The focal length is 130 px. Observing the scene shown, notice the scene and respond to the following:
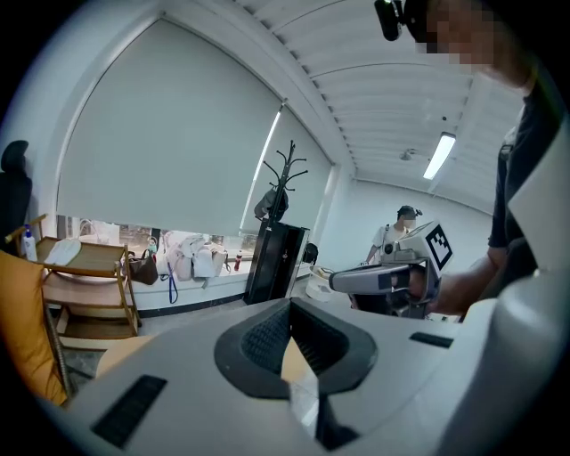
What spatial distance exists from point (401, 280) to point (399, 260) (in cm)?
3.7

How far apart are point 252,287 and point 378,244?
152.1 centimetres

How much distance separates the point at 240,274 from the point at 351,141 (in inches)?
114.49

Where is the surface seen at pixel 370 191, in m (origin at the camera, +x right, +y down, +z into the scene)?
(2.084, -0.956, 2.968)

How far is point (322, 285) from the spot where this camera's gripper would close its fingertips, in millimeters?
2207

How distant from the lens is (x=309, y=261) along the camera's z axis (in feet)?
8.279

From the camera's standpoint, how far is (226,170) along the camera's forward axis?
1.164 meters

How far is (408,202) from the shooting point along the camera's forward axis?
247.4 centimetres

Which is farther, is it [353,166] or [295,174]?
[353,166]

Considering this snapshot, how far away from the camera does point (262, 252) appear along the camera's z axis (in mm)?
1138

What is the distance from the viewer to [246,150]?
1.248 m

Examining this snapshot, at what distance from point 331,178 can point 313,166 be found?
0.736 meters

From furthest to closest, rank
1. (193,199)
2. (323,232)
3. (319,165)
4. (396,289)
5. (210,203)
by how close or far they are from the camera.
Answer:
1. (323,232)
2. (319,165)
3. (210,203)
4. (193,199)
5. (396,289)

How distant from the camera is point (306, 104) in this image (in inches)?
55.25

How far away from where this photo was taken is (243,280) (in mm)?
1431

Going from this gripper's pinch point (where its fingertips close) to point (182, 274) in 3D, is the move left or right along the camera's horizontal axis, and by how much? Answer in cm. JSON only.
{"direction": "left", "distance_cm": 85.4}

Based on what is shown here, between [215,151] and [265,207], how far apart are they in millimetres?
694

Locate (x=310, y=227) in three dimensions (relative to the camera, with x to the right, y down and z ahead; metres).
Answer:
(0.464, -0.036, 2.651)

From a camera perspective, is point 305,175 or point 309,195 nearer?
point 305,175

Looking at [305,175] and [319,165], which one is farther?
[319,165]

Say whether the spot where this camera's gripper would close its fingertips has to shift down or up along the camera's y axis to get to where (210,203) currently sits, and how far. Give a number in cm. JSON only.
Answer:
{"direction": "up", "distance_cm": 29.4}

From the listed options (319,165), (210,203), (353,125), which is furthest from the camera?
(319,165)

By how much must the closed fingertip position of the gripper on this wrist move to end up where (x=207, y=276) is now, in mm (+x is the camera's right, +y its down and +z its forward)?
(-674, 345, 894)

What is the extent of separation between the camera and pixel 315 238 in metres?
2.792

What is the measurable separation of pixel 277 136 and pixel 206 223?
4.264 ft

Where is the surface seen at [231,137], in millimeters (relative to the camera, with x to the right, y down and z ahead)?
(-534, -877, 1084)

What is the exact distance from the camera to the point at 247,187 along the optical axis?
1389mm
